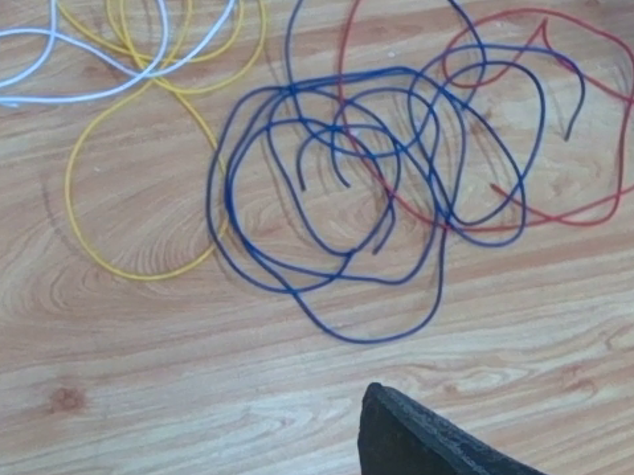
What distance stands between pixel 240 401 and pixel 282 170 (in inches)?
4.56

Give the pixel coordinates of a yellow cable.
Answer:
[144, 278]

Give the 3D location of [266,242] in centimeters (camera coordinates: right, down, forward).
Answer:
(-2.6, 0.3, 42.4)

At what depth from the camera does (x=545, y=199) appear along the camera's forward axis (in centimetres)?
48.6

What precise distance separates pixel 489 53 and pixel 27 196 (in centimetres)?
26.4

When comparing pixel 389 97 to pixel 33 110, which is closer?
pixel 33 110

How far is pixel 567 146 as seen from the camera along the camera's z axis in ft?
1.64

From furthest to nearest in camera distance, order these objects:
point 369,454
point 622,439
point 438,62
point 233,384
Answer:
point 438,62 → point 622,439 → point 233,384 → point 369,454

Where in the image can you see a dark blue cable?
(320, 212)

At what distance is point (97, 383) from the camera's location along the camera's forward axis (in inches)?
14.76

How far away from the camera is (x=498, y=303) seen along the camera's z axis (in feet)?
1.50

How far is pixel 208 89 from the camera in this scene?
17.14 inches

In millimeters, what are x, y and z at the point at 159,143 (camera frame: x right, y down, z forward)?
(-78, -46, 419)

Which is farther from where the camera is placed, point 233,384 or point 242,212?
point 242,212

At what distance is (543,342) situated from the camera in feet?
1.51

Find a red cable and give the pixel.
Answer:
[624,143]

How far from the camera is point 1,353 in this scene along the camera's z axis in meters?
0.36

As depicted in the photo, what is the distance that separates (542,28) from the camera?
0.52m

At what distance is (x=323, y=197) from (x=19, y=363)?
0.562 ft

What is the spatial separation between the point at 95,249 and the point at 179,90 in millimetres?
93
